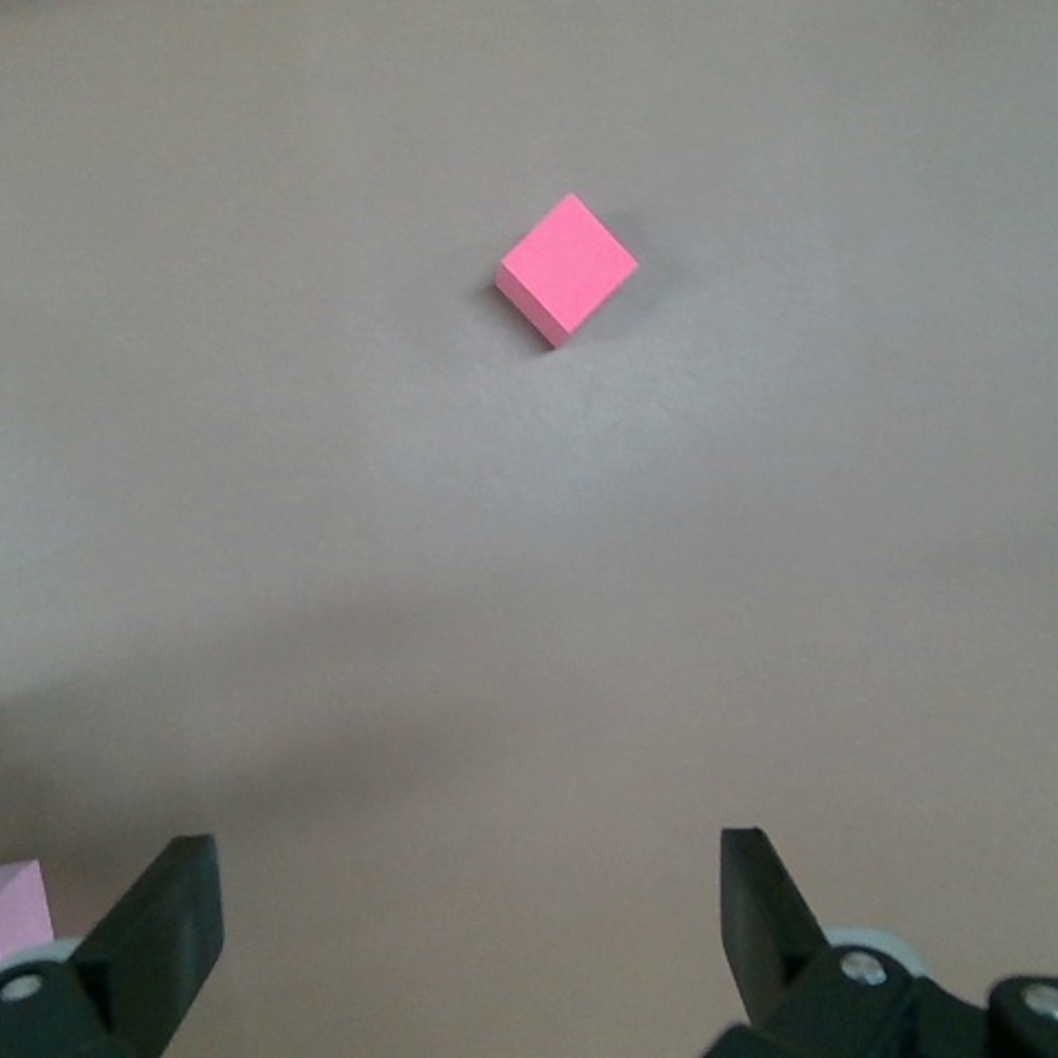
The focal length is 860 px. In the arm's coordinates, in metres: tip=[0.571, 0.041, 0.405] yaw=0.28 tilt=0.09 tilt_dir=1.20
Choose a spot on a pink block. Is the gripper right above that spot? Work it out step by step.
Pink block: pixel (565, 265)
Spot straight below the gripper: (476, 593)
Error right in the picture ≈ 0.055 m
Error up in the picture ≈ 0.199 m
Picture right, in the arm's axes = (cos(yaw), sin(yaw)) = (cos(0.28), sin(0.28)) = (0.961, 0.276)
Picture up, in the arm's axes = (-sin(yaw), cos(yaw)) = (-0.276, 0.961)
Move = error right × picture right + error up × picture up = 0.055 × (0.961, 0.276) + 0.199 × (-0.276, 0.961) = (-0.002, 0.206) m
New position = tip + move = (0.571, 0.041) + (-0.002, 0.206) = (0.569, 0.247) m
Distance to move = √((-0.002)² + 0.206²) = 0.206 m
Lined up (within 0.02 m)? 0.206 ≥ 0.02, so no
